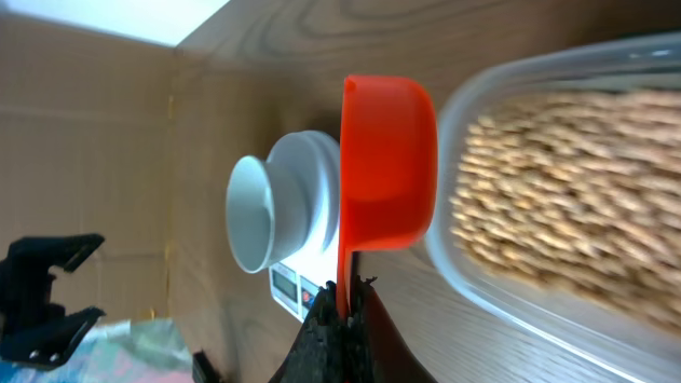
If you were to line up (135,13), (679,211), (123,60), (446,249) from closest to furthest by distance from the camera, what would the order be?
(679,211) < (446,249) < (135,13) < (123,60)

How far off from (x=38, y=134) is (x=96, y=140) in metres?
0.12

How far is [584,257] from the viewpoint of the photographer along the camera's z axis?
5.89 inches

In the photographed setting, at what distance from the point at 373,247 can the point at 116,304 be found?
45.52 inches

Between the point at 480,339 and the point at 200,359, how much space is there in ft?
2.32

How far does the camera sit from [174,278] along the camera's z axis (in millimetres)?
991

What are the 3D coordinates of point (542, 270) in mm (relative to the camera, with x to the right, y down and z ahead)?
(94, 37, 163)

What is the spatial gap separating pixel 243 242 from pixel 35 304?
226mm

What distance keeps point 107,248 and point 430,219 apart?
1.10 m

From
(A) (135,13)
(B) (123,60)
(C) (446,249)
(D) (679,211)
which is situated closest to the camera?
(D) (679,211)

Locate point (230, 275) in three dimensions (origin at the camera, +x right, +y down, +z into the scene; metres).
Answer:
(-0.200, 0.153, 0.632)

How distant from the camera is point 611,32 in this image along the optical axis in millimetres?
185

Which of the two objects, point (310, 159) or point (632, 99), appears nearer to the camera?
point (632, 99)

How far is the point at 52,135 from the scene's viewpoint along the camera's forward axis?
0.85m

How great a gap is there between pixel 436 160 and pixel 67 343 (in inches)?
16.58

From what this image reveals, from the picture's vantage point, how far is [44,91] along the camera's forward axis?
82.7 cm

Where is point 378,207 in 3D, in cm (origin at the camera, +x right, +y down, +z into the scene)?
(1.1, 0.5, 9.9)

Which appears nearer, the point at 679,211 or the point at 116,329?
the point at 679,211

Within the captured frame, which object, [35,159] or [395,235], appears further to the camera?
[35,159]

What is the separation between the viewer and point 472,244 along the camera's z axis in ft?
0.60

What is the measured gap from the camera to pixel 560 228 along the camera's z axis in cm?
15.5

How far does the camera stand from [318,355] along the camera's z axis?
0.07m

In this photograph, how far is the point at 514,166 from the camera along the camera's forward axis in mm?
170
